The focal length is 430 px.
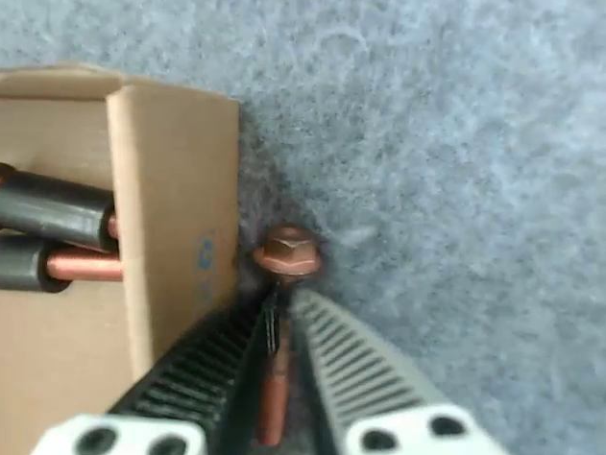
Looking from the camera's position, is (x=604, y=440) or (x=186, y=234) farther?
(x=604, y=440)

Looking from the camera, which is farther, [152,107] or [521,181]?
[521,181]

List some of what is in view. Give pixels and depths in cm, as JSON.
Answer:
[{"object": "bolt", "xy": [287, 255], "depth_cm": 11.5}]

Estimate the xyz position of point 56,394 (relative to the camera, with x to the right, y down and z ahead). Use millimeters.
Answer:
(-90, 61, 158)

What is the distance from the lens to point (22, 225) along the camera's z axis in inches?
4.84

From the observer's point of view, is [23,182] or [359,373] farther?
[23,182]

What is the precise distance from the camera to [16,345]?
15.6cm

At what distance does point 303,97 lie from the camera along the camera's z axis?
0.12m

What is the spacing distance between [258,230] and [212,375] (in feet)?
0.16

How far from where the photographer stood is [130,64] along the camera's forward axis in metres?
0.12

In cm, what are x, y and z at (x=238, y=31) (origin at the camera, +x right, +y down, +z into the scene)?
(-1.7, -5.2, 11.6)

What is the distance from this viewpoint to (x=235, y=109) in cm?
11.7

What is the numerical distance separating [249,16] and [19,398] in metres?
0.16

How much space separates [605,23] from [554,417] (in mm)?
108

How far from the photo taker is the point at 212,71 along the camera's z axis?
120mm

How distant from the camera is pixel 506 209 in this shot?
0.378 feet

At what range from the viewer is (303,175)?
0.12m

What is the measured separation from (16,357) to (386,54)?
16.2 centimetres
